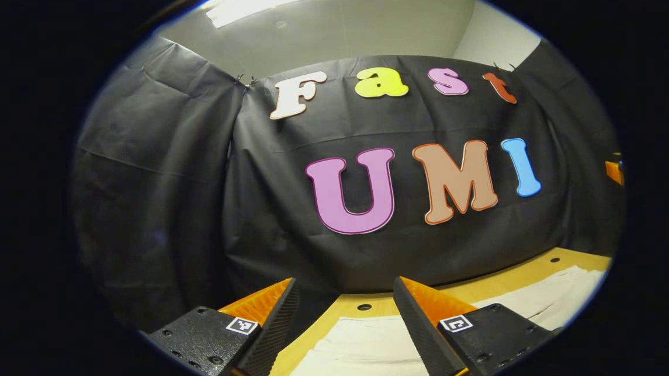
Can you see whether the spot at <376, 314> or the spot at <319, 56> is farther from the camera?
(A) the spot at <376, 314>
(B) the spot at <319, 56>
B

Which is closest to the camera between the spot at <340, 156> and the spot at <225, 192>?
(A) the spot at <225, 192>
(B) the spot at <340, 156>
B

Camera-to-spot at <454, 292> range?
(A) 85 centimeters
(B) 47 centimeters
B

How far is the spot at <454, 292> to the spot at <376, 314>?
(A) 63 centimeters
(B) 91 centimeters
(C) 31 centimeters
(D) 44 centimeters
C

